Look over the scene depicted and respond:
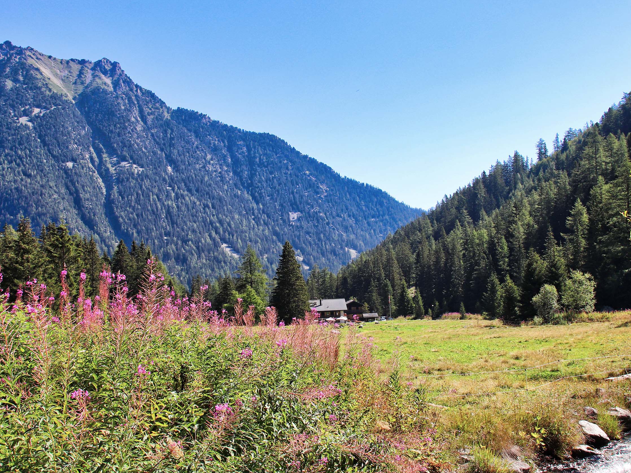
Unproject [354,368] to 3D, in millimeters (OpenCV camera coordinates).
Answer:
(895, 3076, 8397)

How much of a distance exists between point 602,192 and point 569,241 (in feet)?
29.4

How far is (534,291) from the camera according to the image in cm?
4170

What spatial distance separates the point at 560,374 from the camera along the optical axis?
45.5 ft

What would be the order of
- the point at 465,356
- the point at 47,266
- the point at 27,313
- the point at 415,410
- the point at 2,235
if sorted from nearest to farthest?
the point at 27,313 < the point at 415,410 < the point at 465,356 < the point at 47,266 < the point at 2,235

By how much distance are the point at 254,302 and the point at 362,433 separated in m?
45.3

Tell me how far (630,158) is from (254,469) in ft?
283

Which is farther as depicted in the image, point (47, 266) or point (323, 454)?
point (47, 266)

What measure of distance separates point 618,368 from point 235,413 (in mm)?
15690

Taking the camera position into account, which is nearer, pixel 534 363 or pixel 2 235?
pixel 534 363

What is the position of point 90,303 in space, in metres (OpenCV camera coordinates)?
(-4.62, 1.38, 7.24)

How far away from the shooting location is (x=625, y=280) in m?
50.5

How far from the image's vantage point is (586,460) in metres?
8.90

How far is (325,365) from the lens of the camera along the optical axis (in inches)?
308

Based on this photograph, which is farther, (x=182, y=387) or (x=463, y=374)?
(x=463, y=374)

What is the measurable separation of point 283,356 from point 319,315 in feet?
13.8

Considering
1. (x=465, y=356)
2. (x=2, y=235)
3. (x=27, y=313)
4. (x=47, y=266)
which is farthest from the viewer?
(x=2, y=235)

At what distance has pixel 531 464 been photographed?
27.5 feet

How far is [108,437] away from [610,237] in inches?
2580

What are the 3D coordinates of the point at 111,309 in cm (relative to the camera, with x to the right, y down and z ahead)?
(-353, 127, 612)

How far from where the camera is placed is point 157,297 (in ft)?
18.0

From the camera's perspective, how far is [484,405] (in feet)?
35.3

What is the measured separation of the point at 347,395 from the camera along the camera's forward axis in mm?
7175
